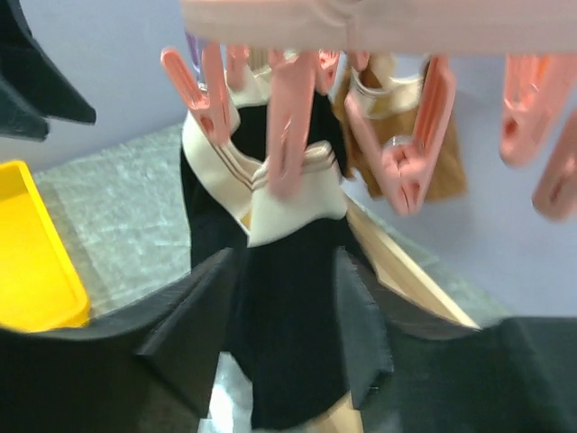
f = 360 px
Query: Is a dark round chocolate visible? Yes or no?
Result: No.
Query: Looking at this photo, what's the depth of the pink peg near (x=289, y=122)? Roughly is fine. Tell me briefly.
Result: Looks like 6in.
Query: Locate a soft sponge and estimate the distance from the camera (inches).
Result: I don't see the soft sponge anywhere in the frame.
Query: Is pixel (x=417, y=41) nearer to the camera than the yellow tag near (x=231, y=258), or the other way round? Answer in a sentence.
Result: I don't see any yellow tag in this image.
